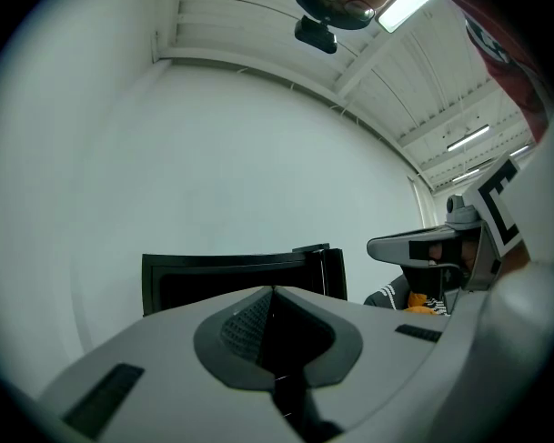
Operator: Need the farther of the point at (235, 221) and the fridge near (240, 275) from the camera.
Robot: the point at (235, 221)
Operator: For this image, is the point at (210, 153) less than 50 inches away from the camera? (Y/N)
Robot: Y
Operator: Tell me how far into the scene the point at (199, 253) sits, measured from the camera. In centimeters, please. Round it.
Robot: roughly 58 centimeters
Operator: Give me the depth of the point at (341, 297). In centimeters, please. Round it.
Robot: roughly 27 centimeters
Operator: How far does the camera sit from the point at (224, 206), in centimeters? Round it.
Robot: roughly 68 centimeters
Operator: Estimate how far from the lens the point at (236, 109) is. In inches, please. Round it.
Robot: roughly 35 inches
